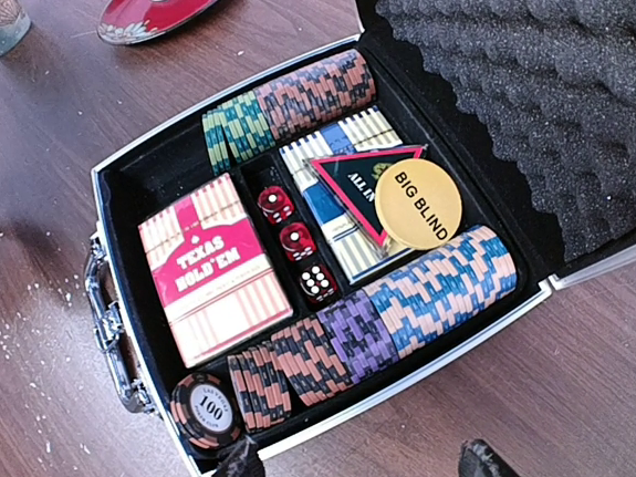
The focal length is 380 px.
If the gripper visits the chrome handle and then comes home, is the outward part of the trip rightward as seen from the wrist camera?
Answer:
no
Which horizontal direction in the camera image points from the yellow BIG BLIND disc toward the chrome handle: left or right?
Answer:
left
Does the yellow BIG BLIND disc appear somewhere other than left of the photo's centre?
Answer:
yes
